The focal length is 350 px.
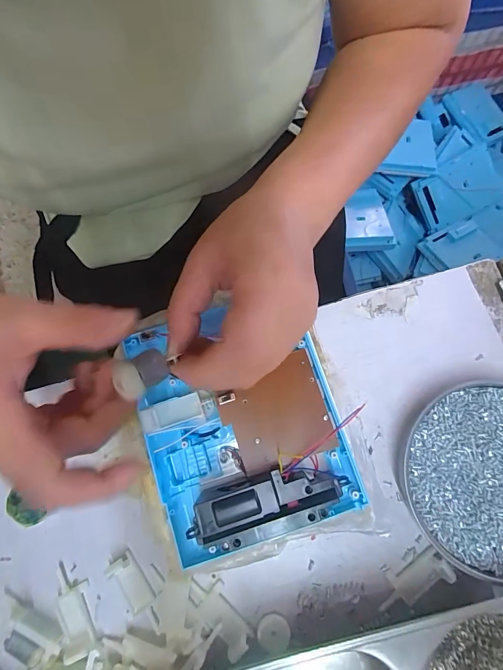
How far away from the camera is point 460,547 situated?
0.248 metres

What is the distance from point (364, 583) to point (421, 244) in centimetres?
72.1

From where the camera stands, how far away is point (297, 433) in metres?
0.247

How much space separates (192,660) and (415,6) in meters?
0.456

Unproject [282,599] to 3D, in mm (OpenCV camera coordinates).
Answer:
(23, 196, 260)

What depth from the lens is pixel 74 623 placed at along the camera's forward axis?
0.838 ft

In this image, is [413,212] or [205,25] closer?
[205,25]

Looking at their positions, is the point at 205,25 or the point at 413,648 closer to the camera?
the point at 205,25

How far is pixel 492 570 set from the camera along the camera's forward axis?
0.803ft

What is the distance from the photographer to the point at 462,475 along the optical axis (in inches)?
10.35

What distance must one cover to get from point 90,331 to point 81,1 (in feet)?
0.482

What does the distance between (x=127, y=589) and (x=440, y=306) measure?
1.102 ft

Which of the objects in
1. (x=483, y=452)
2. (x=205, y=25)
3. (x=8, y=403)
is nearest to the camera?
(x=8, y=403)

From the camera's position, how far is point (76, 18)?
15.9cm

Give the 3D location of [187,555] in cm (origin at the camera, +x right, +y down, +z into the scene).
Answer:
(-4.2, 14.4, 23.0)

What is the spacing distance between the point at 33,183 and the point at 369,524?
313 mm

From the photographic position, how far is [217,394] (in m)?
0.251

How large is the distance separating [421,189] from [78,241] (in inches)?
28.69

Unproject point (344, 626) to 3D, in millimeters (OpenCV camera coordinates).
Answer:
(68, 212, 255)

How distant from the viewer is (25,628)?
24.7cm

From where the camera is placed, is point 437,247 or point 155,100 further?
point 437,247

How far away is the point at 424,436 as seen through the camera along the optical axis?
0.268 m

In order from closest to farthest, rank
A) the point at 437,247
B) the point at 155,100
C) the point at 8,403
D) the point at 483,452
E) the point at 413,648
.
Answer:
the point at 8,403, the point at 155,100, the point at 413,648, the point at 483,452, the point at 437,247
